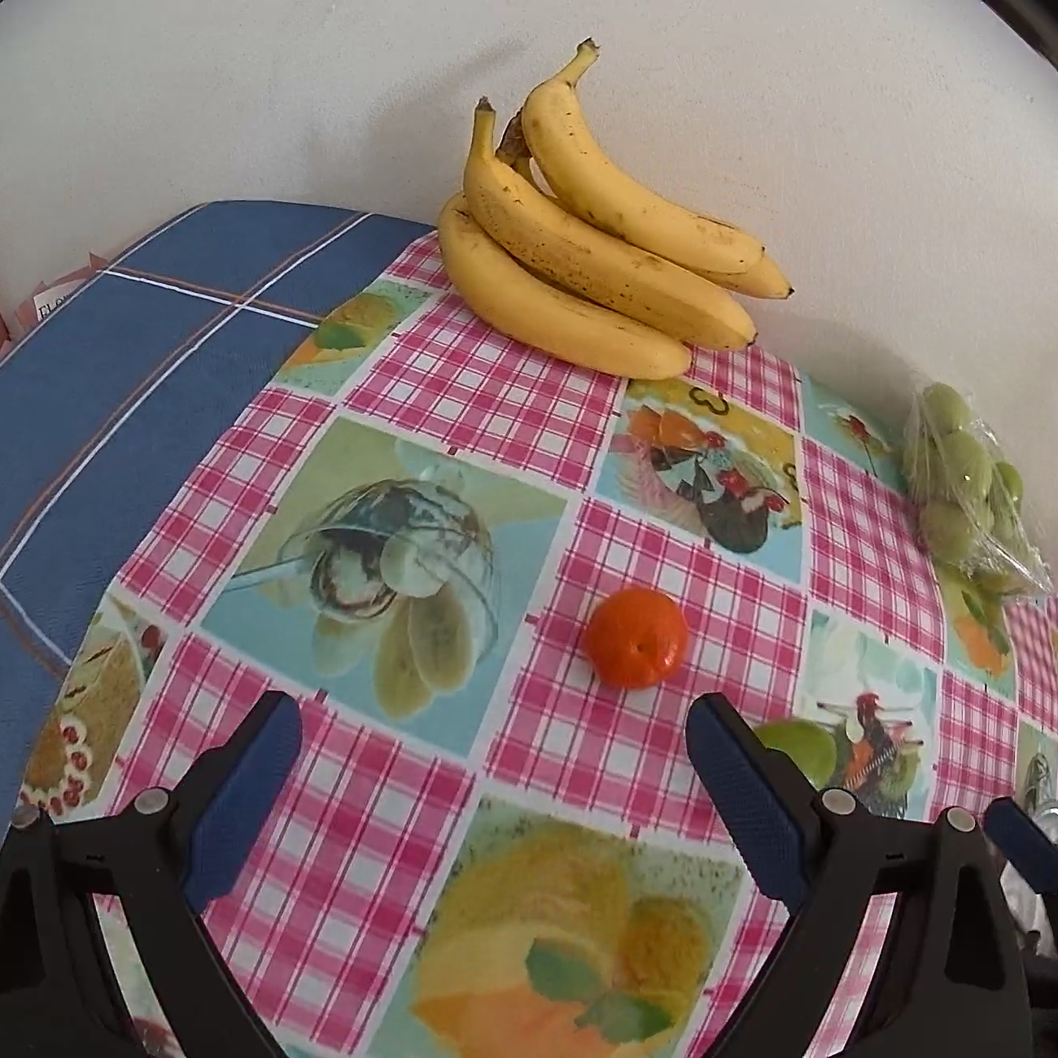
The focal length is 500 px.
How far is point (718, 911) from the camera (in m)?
0.145
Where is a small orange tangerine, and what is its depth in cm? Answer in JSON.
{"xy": [636, 637], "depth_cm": 16.3}
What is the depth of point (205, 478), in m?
0.203
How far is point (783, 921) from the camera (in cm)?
14.2
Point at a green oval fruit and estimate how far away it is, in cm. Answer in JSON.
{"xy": [803, 747], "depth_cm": 14.8}
